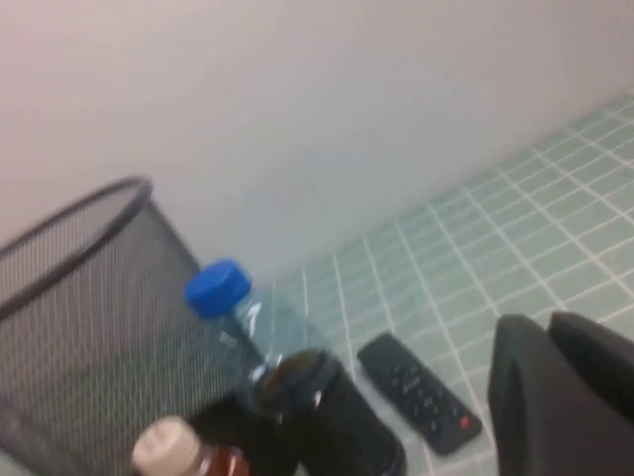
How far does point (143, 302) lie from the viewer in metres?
0.46

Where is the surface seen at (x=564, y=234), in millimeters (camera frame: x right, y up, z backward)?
(246, 16, -598)

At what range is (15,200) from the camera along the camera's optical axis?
31.36 inches

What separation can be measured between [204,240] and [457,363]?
0.43 metres

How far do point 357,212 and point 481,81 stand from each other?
220mm

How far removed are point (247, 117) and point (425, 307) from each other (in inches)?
12.58

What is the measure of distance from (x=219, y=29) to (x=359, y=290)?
331 mm

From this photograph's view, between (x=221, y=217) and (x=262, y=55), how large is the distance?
221mm

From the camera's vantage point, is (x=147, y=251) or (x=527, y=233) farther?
(x=527, y=233)

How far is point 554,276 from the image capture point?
553 mm

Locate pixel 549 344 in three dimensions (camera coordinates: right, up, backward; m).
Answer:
(0.039, -0.016, -0.101)

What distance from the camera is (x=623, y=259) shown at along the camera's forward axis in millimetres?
535

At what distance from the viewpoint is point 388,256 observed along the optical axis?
707 mm

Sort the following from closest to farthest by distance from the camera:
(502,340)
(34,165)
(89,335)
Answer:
(502,340) → (89,335) → (34,165)

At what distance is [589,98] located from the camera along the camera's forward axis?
2.329 ft

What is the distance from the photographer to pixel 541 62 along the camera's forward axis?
69.0 cm

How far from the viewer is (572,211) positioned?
62.4cm

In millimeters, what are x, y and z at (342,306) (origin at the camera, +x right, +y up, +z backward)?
(30, -62, -659)

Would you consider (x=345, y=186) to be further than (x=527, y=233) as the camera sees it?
Yes

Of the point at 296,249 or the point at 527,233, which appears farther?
the point at 296,249

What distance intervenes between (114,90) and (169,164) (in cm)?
10.7

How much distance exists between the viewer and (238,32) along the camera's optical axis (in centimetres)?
67.8

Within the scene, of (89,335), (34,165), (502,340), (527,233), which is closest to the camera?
(502,340)
